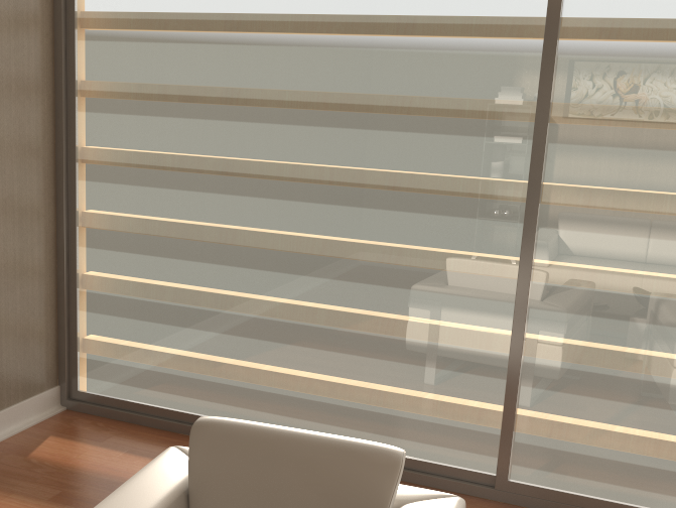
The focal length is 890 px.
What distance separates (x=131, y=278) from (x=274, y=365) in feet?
2.68

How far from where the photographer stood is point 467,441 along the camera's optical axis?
3.74 metres

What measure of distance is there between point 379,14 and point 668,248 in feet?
4.66

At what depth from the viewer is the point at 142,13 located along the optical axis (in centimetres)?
397

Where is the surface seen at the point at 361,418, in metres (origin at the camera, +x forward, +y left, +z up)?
(3.89, -0.10, -0.72)

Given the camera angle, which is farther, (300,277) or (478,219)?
(300,277)

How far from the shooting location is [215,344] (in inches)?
161

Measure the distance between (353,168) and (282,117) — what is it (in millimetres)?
380

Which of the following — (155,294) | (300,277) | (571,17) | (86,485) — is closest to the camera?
(571,17)

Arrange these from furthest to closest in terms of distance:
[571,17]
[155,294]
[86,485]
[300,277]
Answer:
[155,294]
[300,277]
[86,485]
[571,17]

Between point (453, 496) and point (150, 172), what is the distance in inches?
89.9

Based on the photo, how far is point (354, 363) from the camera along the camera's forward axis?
386cm

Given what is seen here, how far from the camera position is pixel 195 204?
4.01 meters

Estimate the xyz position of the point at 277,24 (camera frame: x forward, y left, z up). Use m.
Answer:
(3.76, 0.25, 0.95)

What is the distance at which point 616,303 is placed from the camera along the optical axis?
344cm

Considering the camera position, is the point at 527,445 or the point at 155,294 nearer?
the point at 527,445

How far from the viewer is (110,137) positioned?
4.11 m

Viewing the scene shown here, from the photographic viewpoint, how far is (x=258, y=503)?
7.48 ft

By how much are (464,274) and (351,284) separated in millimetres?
489

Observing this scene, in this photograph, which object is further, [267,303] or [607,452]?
[267,303]

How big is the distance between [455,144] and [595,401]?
44.9 inches

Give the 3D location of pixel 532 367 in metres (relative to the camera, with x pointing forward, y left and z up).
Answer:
(3.58, -0.77, -0.45)

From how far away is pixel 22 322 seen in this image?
13.4 ft
